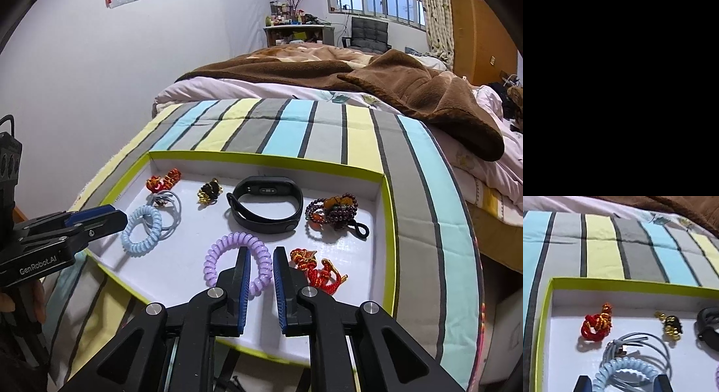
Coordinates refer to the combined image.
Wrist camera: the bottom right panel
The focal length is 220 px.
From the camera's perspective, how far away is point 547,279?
23.3 cm

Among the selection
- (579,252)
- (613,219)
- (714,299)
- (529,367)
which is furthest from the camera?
(613,219)

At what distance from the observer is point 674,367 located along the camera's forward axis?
178 mm

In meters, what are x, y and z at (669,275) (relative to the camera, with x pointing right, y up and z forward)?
(0.063, 0.025, 0.288)

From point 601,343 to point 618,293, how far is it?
0.050 meters

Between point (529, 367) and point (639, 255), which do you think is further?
point (639, 255)

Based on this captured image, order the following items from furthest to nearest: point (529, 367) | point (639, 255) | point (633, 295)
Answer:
point (639, 255), point (633, 295), point (529, 367)

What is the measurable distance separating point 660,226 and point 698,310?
0.756ft

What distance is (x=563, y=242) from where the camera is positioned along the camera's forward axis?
294 millimetres

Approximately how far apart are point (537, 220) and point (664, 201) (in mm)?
427

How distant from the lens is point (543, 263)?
0.829 ft

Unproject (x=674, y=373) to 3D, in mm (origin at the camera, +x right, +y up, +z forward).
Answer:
(45, -66, 174)

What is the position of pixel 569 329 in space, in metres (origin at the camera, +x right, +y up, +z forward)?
(-0.044, -0.030, 0.187)

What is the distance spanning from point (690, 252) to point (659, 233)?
0.204ft

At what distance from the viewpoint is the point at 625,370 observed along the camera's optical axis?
16.4 centimetres

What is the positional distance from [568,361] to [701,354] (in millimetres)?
122

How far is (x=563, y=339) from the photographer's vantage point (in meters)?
0.178

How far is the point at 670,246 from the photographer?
35.2 cm

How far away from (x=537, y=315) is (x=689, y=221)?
0.528 metres

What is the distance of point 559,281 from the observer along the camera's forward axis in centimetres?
18.9

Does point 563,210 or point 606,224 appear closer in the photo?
point 606,224

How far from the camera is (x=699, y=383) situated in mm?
172

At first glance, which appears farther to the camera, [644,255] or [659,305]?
[644,255]
